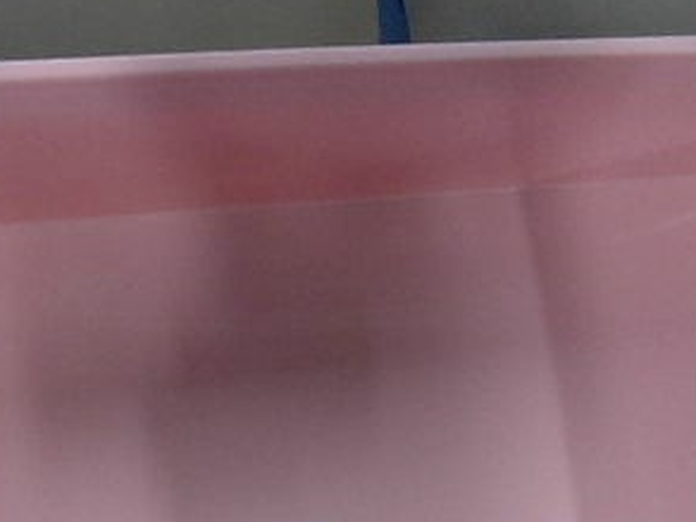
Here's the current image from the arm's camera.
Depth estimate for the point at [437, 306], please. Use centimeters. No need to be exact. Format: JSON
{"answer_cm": 33}
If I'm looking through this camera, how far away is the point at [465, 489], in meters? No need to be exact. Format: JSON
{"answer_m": 0.32}
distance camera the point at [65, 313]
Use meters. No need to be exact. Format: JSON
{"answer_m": 0.29}
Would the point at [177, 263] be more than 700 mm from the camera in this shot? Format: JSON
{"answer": false}
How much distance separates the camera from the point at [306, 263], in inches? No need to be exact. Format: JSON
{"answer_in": 12}
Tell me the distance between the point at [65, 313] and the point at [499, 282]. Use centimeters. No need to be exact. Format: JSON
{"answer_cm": 13}
